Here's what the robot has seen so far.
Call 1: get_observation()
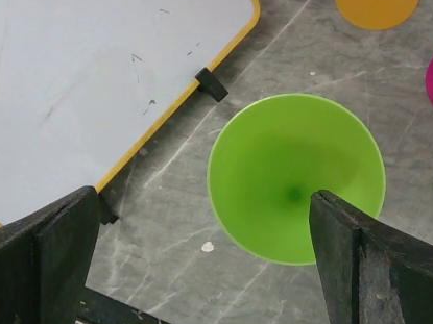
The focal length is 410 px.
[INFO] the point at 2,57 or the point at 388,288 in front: The point at 388,288
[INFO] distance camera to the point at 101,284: 37.4 centimeters
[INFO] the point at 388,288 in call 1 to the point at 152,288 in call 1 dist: 30.7 centimeters
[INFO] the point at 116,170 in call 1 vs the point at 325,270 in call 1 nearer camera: The point at 325,270 in call 1
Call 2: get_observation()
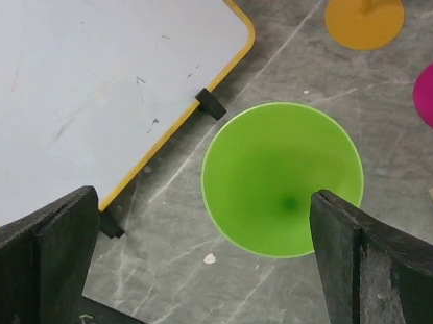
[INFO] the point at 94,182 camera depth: 37.4 centimeters
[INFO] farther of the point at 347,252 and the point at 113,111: The point at 113,111
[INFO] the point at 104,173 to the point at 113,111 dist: 5.6 centimeters
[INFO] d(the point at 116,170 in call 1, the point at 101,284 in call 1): 10.5 centimeters
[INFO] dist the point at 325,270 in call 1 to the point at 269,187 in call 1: 14.6 centimeters
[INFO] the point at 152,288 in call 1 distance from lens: 36.5 centimeters
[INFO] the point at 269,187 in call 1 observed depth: 27.3 centimeters
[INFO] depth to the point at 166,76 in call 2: 37.3 centimeters
